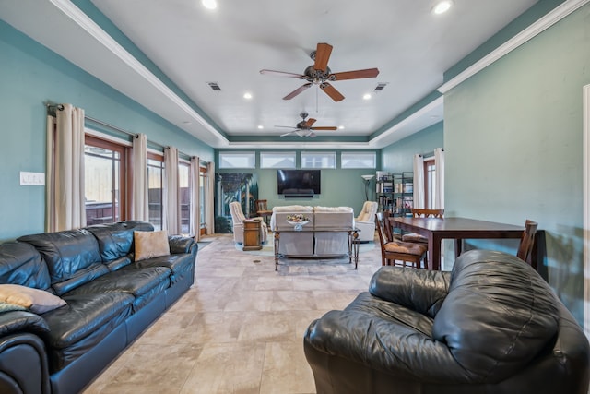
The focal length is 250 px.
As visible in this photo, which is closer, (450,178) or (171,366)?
(171,366)

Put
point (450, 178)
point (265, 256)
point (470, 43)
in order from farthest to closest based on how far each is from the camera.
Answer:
point (265, 256)
point (450, 178)
point (470, 43)

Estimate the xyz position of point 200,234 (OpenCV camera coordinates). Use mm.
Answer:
(-2759, 1104, 7203)

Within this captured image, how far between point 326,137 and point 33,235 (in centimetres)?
718

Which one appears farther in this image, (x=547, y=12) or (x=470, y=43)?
(x=470, y=43)

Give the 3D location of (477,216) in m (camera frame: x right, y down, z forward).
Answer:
(2.36, 0.25, 3.20)

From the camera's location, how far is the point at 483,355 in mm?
810

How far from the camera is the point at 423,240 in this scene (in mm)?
3729

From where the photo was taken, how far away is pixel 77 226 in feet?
9.10

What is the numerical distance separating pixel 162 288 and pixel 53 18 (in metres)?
2.67

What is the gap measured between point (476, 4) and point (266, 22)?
6.83 ft

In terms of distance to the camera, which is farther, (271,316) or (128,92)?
(128,92)

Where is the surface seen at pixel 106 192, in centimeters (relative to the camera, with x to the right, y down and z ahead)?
(-285, -7, 373)

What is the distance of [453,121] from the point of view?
3.62m

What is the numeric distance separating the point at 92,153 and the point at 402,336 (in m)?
4.25

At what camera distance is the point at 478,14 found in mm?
2539

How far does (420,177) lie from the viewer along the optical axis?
19.9 ft

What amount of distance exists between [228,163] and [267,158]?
1.40 m

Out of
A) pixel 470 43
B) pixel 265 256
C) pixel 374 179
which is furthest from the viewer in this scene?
pixel 374 179

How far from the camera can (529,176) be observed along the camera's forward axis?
2.52m

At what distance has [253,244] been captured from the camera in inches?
223

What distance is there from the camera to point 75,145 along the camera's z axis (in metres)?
2.74

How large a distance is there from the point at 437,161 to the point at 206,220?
21.2 feet
